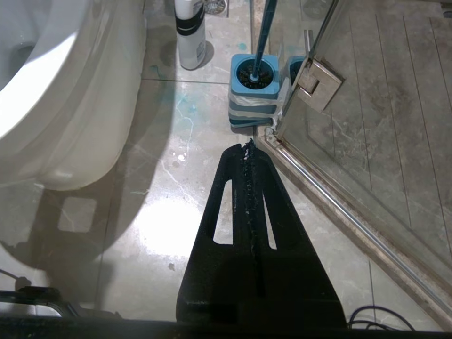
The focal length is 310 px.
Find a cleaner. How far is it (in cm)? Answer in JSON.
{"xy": [195, 24], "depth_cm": 70.8}
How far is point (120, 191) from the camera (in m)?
0.725
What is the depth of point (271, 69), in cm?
64.5
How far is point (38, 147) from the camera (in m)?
0.406
